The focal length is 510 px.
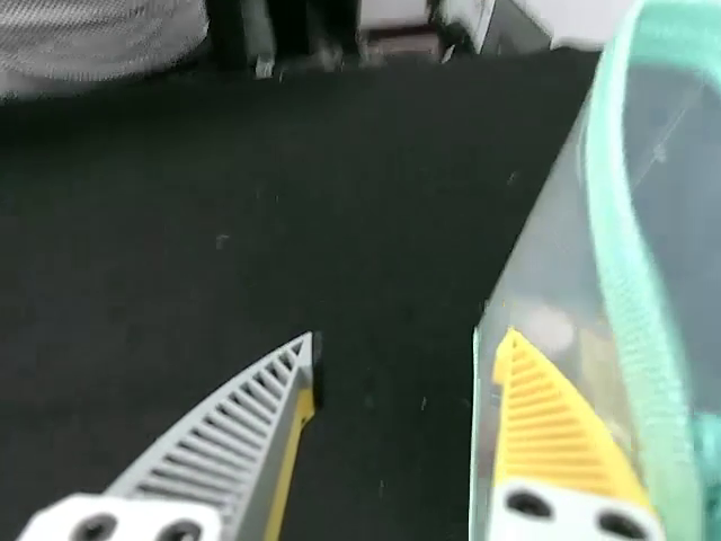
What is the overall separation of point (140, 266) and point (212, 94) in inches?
9.49

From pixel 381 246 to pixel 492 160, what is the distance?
0.135 m

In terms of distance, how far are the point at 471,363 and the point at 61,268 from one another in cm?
32.1

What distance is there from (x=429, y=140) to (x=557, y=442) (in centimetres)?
40.3

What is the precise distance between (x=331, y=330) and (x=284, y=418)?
237mm

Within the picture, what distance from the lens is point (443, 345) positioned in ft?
1.062

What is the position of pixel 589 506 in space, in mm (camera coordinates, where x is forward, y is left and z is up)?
(73, -33, -35)

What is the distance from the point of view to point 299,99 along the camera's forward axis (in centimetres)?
53.0

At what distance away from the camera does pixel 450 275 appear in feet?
1.181

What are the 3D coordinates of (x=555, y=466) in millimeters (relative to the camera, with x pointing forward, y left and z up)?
(86, -33, -34)

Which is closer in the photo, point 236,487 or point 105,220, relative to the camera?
point 236,487

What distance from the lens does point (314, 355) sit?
0.122 meters

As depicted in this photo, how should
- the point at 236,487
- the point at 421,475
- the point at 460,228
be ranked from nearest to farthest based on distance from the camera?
the point at 236,487 → the point at 421,475 → the point at 460,228

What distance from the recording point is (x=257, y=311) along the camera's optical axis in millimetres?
356

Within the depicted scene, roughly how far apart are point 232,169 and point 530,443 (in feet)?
1.365

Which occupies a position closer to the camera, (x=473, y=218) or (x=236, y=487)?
(x=236, y=487)

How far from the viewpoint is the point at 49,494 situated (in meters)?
0.286

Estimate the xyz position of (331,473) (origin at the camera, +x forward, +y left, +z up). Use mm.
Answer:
(280, 15, -115)

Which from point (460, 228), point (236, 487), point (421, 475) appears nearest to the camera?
point (236, 487)

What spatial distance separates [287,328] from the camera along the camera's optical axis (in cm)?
34.4

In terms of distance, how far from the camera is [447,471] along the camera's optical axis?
0.900 ft

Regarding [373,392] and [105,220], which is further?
[105,220]

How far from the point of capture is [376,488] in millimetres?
272
